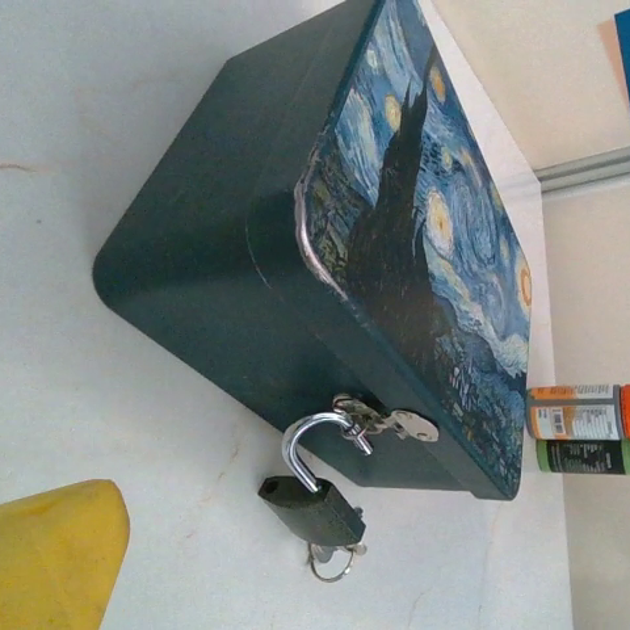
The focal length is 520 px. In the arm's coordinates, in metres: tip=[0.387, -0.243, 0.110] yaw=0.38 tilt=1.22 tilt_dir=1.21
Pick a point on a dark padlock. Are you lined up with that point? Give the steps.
Dark padlock: pixel (323, 519)
Spot straight below the gripper: (83, 494)
Error right in the image ≈ 0.074 m
Error up in the image ≈ -0.010 m
Image right, in the arm's axes = (cos(yaw), sin(yaw)) = (cos(0.38), sin(0.38)) = (0.929, 0.371)
Image up, in the arm's axes = (-sin(yaw), cos(yaw)) = (-0.371, 0.929)
Move = error right * image right + error up * image up = 0.074 * (0.929, 0.371) + (-0.010) * (-0.371, 0.929) = (0.072, 0.018) m
New position = tip + move = (0.387, -0.243) + (0.072, 0.018) = (0.459, -0.225) m
Length of the move = sqrt(0.072^2 + 0.018^2) = 0.074 m
Lined up (within 0.02 m)? 0.074 >= 0.02, so no
